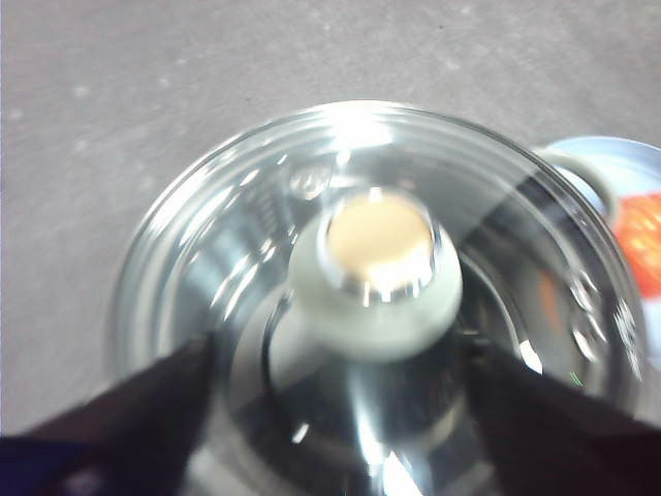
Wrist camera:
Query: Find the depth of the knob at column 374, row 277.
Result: I'd estimate 15.4 cm.
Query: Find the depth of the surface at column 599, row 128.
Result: I'd estimate 43.1 cm.
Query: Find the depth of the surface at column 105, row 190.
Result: I'd estimate 41.0 cm.
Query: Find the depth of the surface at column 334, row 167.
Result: I'd estimate 26.9 cm.
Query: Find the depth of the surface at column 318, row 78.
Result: I'd estimate 46.3 cm.
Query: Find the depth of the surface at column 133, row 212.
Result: I'd estimate 39.9 cm.
